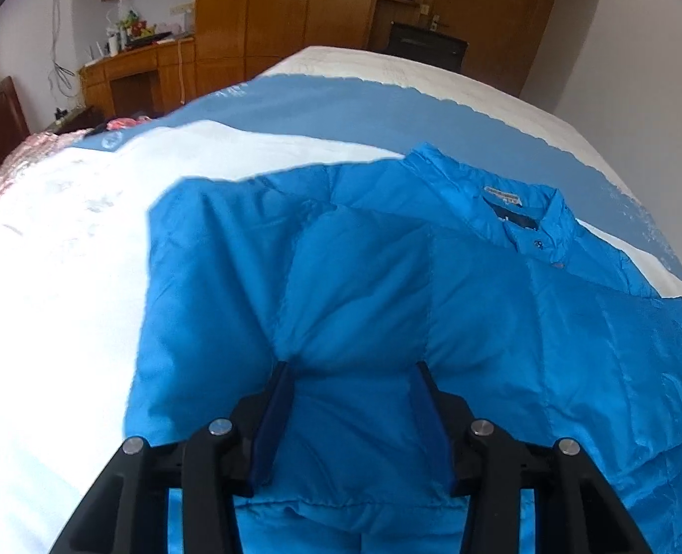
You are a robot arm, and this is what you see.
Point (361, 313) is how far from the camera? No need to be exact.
About 13 centimeters from the camera.
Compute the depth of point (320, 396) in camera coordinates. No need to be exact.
Its depth is about 11 centimeters.
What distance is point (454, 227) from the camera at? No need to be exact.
Around 21 centimeters.
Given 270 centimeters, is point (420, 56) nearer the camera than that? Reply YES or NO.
YES
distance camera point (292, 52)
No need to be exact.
Close to 140 centimeters.
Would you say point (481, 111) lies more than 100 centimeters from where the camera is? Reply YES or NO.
NO
